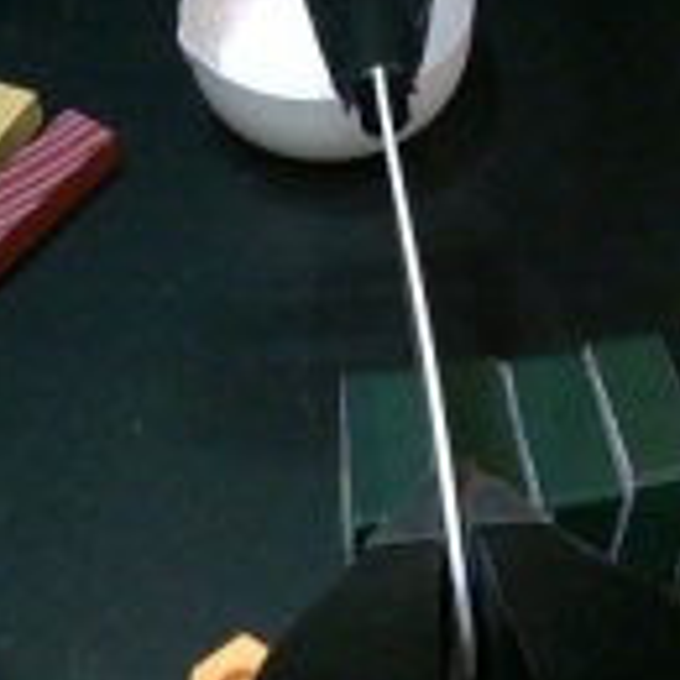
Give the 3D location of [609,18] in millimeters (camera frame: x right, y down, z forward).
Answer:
(128, -115, 381)

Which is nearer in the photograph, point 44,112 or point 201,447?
point 201,447

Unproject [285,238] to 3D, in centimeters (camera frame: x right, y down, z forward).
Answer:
(-2.0, -2.8, 31.0)

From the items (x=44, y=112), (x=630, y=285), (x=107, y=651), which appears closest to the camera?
(x=107, y=651)

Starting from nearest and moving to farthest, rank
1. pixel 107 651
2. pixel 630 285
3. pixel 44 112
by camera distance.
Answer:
1. pixel 107 651
2. pixel 630 285
3. pixel 44 112

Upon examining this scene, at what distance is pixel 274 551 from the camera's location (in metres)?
0.236

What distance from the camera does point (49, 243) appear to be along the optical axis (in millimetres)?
316

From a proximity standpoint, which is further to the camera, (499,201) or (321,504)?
(499,201)

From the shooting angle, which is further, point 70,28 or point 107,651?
point 70,28

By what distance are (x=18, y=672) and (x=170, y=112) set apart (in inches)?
7.59

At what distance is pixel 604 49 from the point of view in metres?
0.366

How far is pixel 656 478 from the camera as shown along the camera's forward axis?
0.628ft

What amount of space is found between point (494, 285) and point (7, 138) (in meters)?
0.194

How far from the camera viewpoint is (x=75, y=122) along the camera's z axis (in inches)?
13.25

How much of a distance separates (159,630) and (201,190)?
14.4 centimetres

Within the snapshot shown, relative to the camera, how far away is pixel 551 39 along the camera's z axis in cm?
37.3

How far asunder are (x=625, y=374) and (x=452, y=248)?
0.331 ft

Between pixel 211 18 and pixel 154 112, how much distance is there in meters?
0.038

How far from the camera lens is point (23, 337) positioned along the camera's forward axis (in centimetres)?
29.1

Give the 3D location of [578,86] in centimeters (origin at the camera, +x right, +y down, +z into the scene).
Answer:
(10.5, -8.4, 35.2)

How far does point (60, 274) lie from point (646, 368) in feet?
0.673

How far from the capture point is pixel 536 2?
0.392m

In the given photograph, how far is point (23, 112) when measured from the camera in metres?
0.341
